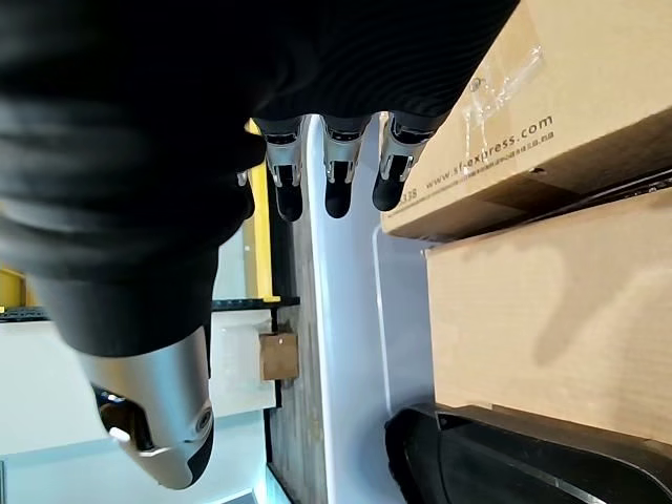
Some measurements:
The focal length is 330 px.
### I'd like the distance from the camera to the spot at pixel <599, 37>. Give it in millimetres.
About 184 mm.

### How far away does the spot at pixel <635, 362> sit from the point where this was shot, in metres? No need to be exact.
Somewhere near 0.21 m.

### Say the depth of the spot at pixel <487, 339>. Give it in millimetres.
302 mm, roughly.

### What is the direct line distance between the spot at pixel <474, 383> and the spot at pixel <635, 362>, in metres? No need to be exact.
It's about 0.13 m.

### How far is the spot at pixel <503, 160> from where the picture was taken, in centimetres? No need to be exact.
About 24 cm from the camera.

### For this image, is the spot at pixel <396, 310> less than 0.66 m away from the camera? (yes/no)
yes

